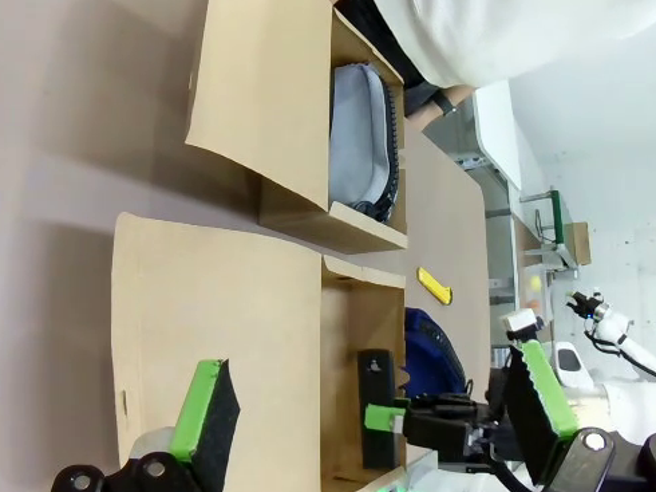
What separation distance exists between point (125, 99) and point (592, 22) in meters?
0.733

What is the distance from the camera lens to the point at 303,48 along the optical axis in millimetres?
424

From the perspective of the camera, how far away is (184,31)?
0.422m

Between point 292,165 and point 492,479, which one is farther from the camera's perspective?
point 492,479

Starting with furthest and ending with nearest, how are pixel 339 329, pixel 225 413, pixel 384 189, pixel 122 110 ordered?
pixel 339 329
pixel 384 189
pixel 122 110
pixel 225 413

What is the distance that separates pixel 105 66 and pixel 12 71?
8.4 cm

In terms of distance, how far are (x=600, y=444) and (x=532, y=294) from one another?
7.108 feet

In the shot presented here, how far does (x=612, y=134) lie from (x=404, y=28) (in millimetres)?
2893

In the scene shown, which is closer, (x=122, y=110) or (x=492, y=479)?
(x=122, y=110)

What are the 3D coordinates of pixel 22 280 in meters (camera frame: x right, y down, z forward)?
(-0.207, 0.024, 0.284)

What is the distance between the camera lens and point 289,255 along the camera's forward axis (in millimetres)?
393

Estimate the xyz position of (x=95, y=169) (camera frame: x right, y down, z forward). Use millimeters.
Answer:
(-178, -58, 341)

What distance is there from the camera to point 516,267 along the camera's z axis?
198.1 cm

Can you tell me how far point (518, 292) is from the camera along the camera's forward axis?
6.494 feet

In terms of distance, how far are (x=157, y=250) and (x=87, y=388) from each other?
0.125 meters

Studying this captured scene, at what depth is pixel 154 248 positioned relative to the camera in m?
0.291

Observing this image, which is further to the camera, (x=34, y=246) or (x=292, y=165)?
(x=292, y=165)

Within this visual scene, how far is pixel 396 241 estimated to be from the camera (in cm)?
55.8

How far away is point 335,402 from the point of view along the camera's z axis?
0.574m

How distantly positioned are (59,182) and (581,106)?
314.1 cm

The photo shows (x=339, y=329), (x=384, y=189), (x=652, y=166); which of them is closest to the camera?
(x=384, y=189)

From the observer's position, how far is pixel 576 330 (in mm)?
2907

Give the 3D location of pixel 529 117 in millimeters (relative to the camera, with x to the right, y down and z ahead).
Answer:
(1329, -851, 2946)
